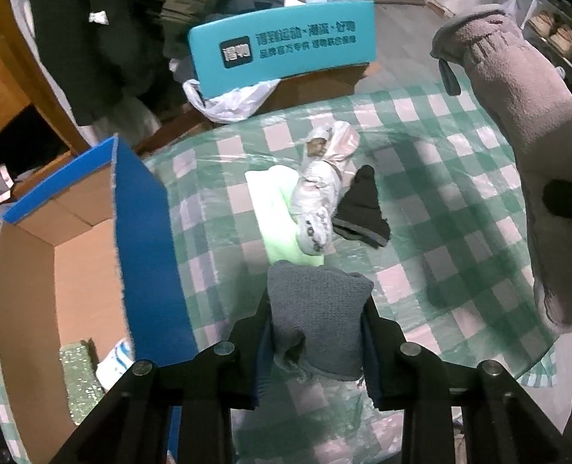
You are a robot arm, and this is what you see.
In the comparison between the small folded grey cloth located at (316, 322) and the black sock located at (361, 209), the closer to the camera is the small folded grey cloth.
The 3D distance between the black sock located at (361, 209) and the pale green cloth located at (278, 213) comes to 8.2 cm.
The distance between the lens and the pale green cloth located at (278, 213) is 27.8 cm.
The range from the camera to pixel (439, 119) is 32.3 cm.
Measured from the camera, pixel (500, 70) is 9.2 cm away.
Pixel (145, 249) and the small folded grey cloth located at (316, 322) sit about 17.7 cm from each other.
